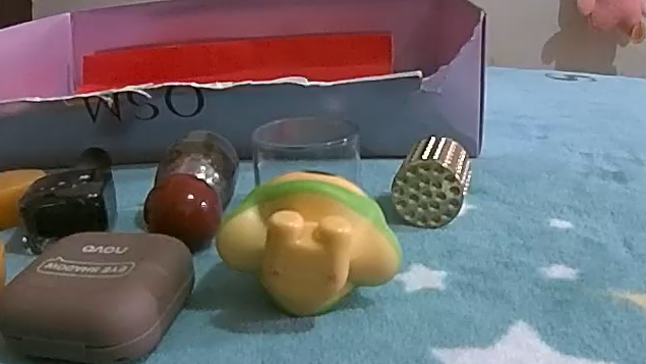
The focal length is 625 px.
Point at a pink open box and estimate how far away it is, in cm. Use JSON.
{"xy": [198, 90], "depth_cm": 25.1}
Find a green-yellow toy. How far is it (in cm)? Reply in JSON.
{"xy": [309, 237], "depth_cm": 14.8}
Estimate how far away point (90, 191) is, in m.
0.195
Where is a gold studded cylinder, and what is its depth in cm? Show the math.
Location: (433, 182)
Edges: (396, 173), (468, 191)
Size in pixels = √((468 - 396)² + (191 - 173)²) = 74 px
True size ≈ 2.5 cm
Depth = focal length · true size / size in pixels = 625 · 2.5 / 74 = 21.1 cm
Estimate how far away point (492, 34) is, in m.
1.371
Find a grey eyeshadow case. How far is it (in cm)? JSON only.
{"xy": [97, 295], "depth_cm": 13.8}
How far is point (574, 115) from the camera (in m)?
0.372
